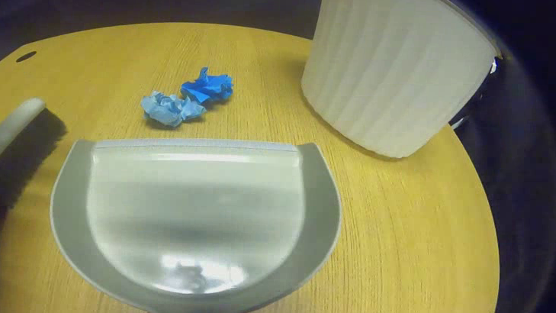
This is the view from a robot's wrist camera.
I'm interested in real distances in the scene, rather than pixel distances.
The segment joining point [38, 75] and point [371, 114] has a length of 449 mm.
Relative to the camera, point [371, 114] sits at a depth of 230 mm.
The scene depth at point [297, 262] is 141 mm.
With point [283, 226] set to zero depth, point [181, 117] sits at 44 mm.
Looking through the camera, point [53, 169] is about 142 mm away.
